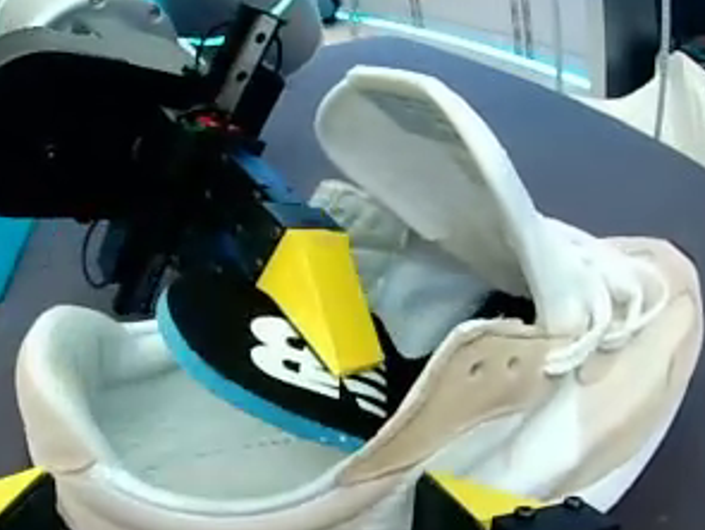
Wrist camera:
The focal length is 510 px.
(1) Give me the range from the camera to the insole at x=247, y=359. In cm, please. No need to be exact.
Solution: about 12 cm
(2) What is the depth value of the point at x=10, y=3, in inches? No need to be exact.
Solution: about 8 in
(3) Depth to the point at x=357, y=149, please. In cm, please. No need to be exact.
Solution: about 15 cm
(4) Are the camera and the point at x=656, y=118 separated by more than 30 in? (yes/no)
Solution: yes
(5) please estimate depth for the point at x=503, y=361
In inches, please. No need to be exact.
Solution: about 5 in
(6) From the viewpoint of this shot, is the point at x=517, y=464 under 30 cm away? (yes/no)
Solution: yes
